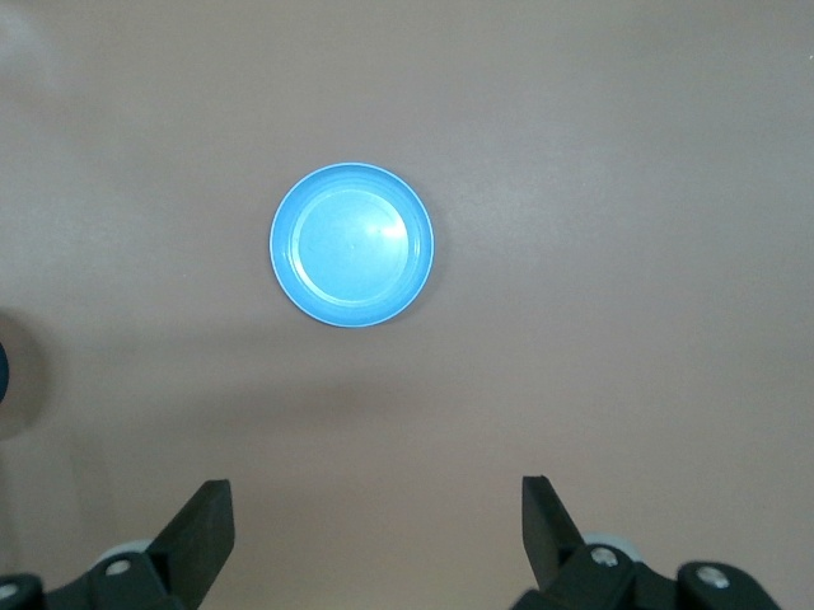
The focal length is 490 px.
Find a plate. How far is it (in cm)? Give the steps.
Position in the image: (351, 244)
Edges: (351, 163), (351, 327)
Size in pixels = 327 - 163 = 164 px
Actual size ≈ 19.7 cm
Distance = focal length · actual size / size in pixels = 490 · 19.7 / 164 = 58.9 cm
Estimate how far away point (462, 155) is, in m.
0.602
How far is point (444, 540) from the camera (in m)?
0.648
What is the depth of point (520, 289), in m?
0.617
